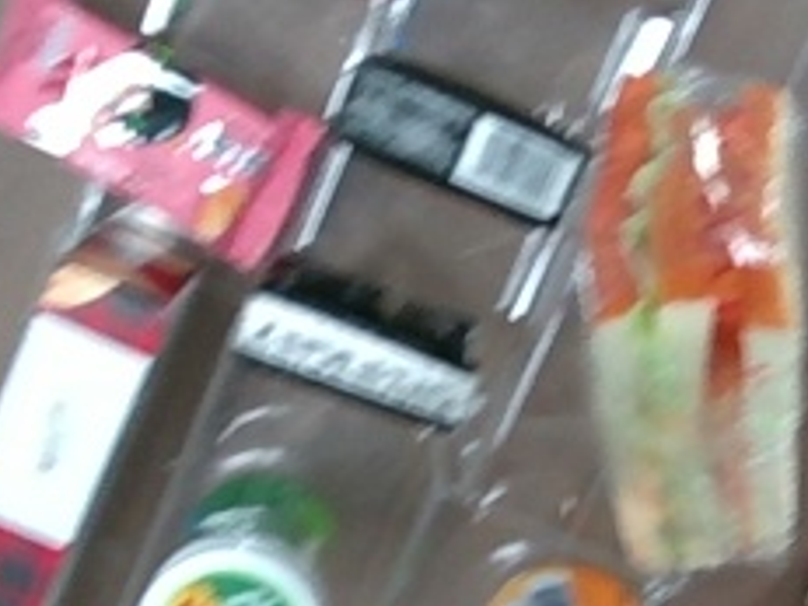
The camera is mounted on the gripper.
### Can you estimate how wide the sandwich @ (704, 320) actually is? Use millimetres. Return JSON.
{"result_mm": 46}

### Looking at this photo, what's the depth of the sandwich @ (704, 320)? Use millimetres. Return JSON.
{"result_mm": 298}

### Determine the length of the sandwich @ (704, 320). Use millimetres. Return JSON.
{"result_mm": 145}

